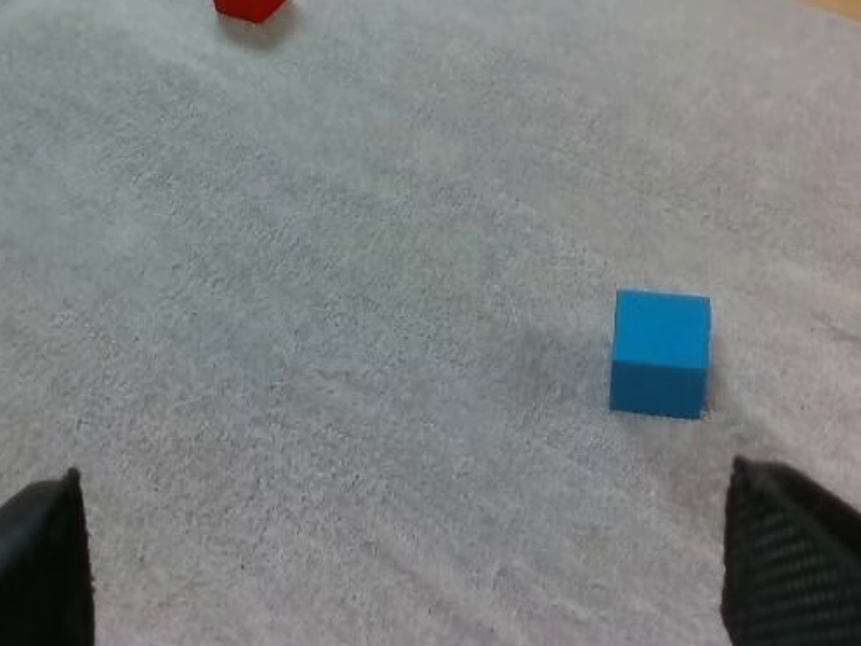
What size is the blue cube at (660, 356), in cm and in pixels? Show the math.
Physical span: about 5.4 cm
Opposite edges: (655, 413), (666, 294)
Span in the image = sqrt((666 - 655)^2 + (413 - 294)^2) = 120 px
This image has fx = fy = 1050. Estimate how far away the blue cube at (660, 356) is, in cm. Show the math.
Distance = focal length * physical span / span in the image = 1050 * 5.4 / 120 = 47.2 cm
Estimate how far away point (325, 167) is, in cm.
62.0
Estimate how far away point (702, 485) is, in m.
0.454
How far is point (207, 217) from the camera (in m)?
0.602
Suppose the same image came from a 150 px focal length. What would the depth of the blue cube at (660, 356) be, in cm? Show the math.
Distance = focal length * physical span / span in the image = 150 * 5.4 / 120 = 6.8 cm
